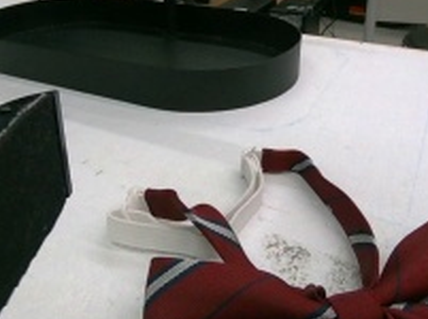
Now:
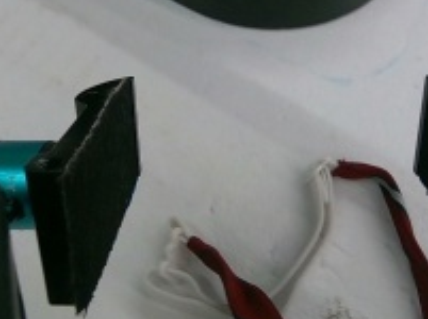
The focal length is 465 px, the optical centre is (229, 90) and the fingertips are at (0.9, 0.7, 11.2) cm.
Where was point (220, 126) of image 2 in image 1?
[172, 156]
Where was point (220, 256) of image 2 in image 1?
[171, 193]
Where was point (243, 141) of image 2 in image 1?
[190, 161]
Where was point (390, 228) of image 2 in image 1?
[311, 193]
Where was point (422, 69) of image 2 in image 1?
[323, 121]
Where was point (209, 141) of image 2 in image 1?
[163, 163]
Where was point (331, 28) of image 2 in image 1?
[254, 108]
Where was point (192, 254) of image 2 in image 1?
[148, 201]
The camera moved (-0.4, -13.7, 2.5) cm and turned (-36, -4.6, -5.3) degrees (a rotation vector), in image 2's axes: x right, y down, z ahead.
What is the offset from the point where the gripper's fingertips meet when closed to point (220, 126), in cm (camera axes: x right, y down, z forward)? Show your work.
Same point in image 1: (172, 156)
Lens distortion: small
Without the rotation = (172, 156) rotated by (36, 4.6, 5.3) degrees = (215, -160)
Parallax in y = -160 - 126 = -286 px
Pixels from centre = -160 - 90 = -250 px
Depth = (focal length · move down - pixels from centre · move ahead) / parallax = (465 · (-13.7) - (-250) · 2.5) / (-286) = (-6370.5 - (-625)) / (-286) = -5745.5 / (-286) = 20.1 cm
Right of the camera = (x - centre x) · depth / focal length = (220 - 229) · 20.1 / 465 = -0.4 cm
Down from the camera = (y - centre y) · depth / focal length = (126 - 90) · 20.1 / 465 = 1.6 cm
From the fingertips = (right, down, depth) - fingertips = (-0.4, 1.6, 20.1) - (0.9, 0.7, 11.2) = (-1.3, 0.9, 8.9) cm
Would closing now pinch that exact spot? no
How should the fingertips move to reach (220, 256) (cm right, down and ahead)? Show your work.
Same point in image 1: (171, 193)
Lens distortion: small
Without the rotation = (171, 193) rotated by (36, 4.6, 5.3) degrees = (212, -116)
Parallax in y = -116 - 256 = -372 px
Pixels from centre = -116 - 90 = -206 px
Depth = (focal length · move down - pixels from centre · move ahead) / parallax = (465 · (-13.7) - (-206) · 2.5) / (-372) = (-6370.5 - (-515)) / (-372) = -5855.5 / (-372) = 15.7 cm
Right of the camera = (x - centre x) · depth / focal length = (220 - 229) · 15.7 / 465 = -0.3 cm
Down from the camera = (y - centre y) · depth / focal length = (256 - 90) · 15.7 / 465 = 5.6 cm
From the fingertips = (right, down, depth) - fingertips = (-0.3, 5.6, 15.7) - (0.9, 0.7, 11.2) = (-1.2, 4.9, 4.5) cm
Would closing now pinch that exact spot? no
